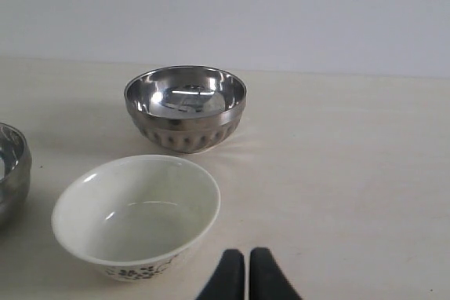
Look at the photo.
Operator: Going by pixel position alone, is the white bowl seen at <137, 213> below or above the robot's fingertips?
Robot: In the camera image, the white bowl seen at <137, 213> is above the robot's fingertips.
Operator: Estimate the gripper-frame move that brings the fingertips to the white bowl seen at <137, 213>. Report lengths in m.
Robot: Shift 0.103 m to the left, 0.092 m down and 0.230 m forward.
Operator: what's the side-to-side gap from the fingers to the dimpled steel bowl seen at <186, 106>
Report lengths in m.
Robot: Around 0.074 m to the left.
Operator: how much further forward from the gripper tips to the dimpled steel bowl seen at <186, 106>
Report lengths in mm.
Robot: Around 375 mm to go.
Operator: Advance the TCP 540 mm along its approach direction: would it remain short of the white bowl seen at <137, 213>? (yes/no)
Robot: No.
